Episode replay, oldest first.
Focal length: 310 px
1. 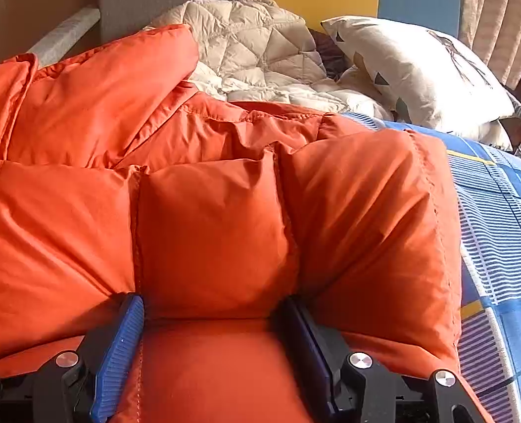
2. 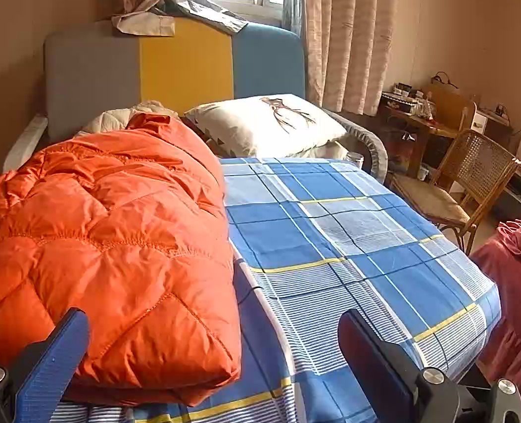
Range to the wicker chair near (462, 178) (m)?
1.236
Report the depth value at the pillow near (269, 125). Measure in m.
0.932
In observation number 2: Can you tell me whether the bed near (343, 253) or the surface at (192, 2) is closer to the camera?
bed near (343, 253)
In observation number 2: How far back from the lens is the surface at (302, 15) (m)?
1.255
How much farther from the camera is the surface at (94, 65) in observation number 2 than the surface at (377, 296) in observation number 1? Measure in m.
0.837
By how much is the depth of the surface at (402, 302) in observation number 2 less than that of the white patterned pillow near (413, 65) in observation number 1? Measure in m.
0.099
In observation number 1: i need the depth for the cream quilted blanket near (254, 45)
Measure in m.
0.556
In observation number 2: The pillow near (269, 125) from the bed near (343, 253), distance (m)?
0.602
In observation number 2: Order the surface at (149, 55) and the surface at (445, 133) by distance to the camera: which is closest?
surface at (149, 55)
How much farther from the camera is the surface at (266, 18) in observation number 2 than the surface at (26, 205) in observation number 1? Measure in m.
1.301
